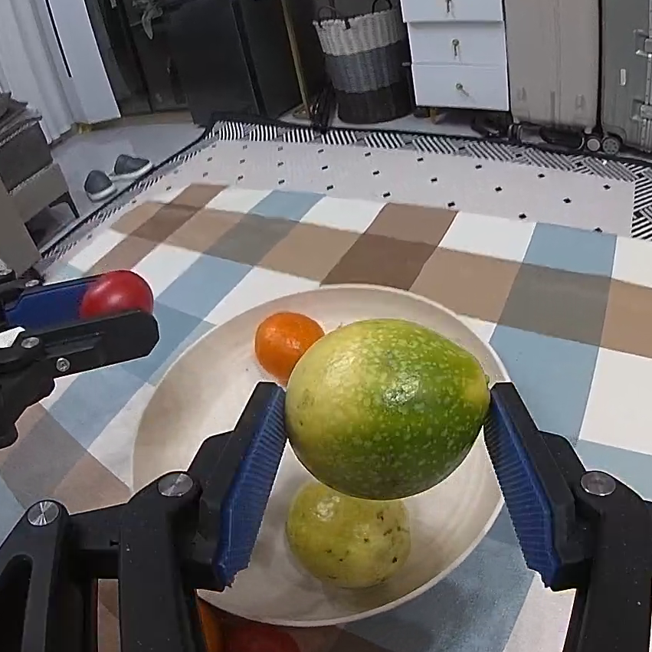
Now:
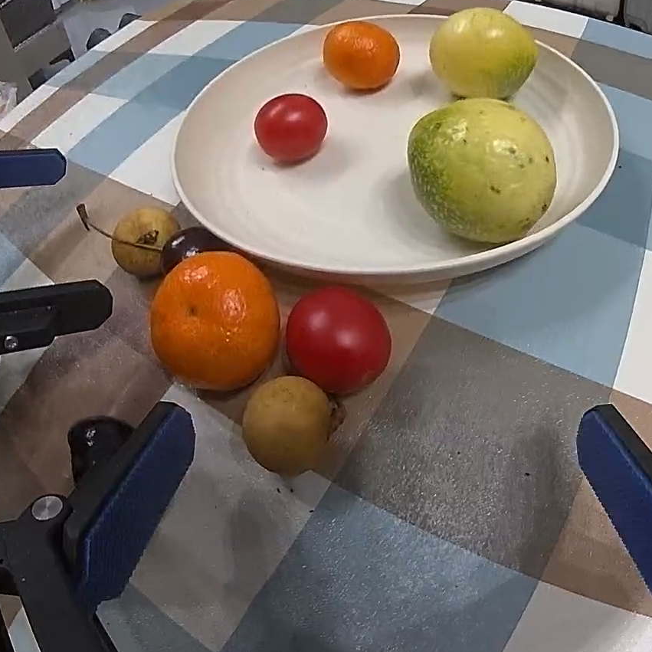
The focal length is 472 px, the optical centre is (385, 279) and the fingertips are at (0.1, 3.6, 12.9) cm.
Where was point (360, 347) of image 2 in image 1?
out of view
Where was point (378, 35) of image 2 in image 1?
[304, 332]
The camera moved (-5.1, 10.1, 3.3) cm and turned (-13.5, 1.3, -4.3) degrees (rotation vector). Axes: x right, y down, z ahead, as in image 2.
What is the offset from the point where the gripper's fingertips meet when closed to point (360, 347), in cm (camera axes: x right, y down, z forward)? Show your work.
Match in image 1: out of view, so can't triangulate
Estimated depth ≈ 14.0 cm
Right of the camera = (x - centre x) * depth / focal length = (360 - 385) * 14.0 / 472 = -0.7 cm
Down from the camera = (y - centre y) * depth / focal length = (347 - 279) * 14.0 / 472 = 2.0 cm
Offset = (right, down, depth) - fingertips = (-0.7, 2.0, 14.0) - (0.1, 3.6, 12.9) = (-0.8, -1.6, 1.1) cm
Between the fingers? maybe
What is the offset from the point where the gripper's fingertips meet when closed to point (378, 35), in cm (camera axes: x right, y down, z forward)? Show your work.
Match in image 1: (304, 332)
Lens distortion: too large to triangulate
Estimated depth ≈ 23.9 cm
Right of the camera ≈ -0.4 cm
Down from the camera ≈ -13.7 cm
Offset = (right, down, depth) - fingertips = (-0.4, -13.7, 23.9) - (0.1, 3.6, 12.9) = (-0.5, -17.3, 11.0) cm
Between the fingers? no
